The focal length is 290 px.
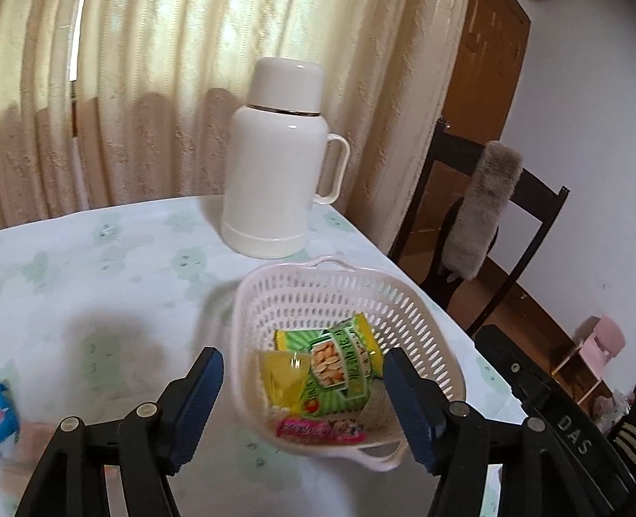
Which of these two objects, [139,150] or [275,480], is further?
[139,150]

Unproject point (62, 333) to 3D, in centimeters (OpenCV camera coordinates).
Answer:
(-25.5, 7.1, 19.6)

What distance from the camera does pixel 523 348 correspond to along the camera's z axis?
4.838 ft

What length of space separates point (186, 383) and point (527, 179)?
789mm

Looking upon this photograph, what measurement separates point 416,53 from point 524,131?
130.9 cm

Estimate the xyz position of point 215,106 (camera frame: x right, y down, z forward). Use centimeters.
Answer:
(-30.6, -47.1, 75.3)

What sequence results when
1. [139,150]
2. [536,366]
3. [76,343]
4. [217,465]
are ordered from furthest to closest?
[139,150] > [76,343] > [217,465] > [536,366]

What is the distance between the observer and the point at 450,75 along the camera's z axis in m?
0.98

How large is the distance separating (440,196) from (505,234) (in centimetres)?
60.6

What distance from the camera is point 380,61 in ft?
2.72

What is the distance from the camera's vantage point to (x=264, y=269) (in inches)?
9.21

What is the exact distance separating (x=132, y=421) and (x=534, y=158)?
2.30 metres

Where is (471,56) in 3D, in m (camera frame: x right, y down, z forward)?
(0.868, -1.138, 1.143)

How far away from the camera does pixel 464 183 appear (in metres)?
1.92

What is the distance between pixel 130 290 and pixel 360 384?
257mm

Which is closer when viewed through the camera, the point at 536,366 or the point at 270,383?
the point at 536,366

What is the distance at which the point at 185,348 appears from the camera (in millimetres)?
235

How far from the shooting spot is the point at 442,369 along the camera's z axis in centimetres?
20.0

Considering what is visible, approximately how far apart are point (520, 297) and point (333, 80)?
76.83 inches

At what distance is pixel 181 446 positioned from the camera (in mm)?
61

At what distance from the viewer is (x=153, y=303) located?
0.27 meters

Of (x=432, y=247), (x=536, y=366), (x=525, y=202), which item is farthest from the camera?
(x=432, y=247)

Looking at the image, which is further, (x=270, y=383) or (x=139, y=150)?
(x=139, y=150)
